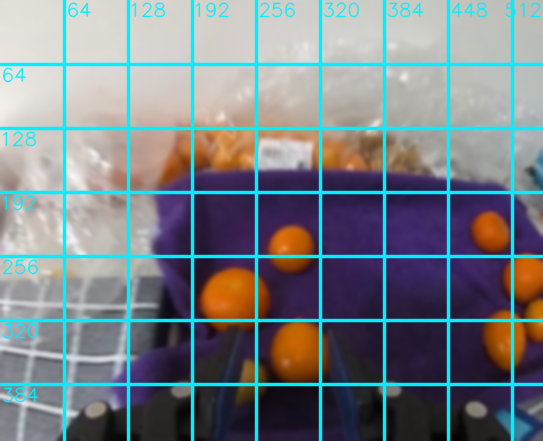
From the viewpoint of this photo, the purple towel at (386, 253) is 0.221 meters away.
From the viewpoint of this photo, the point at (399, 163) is 0.286 meters away.
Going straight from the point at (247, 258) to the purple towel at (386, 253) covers 0.109 meters.
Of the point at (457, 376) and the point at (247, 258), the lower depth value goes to the point at (457, 376).
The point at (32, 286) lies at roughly 0.178 meters from the camera.
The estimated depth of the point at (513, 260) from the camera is 0.178 meters.
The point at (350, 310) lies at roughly 0.180 meters from the camera.
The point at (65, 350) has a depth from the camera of 0.153 meters.
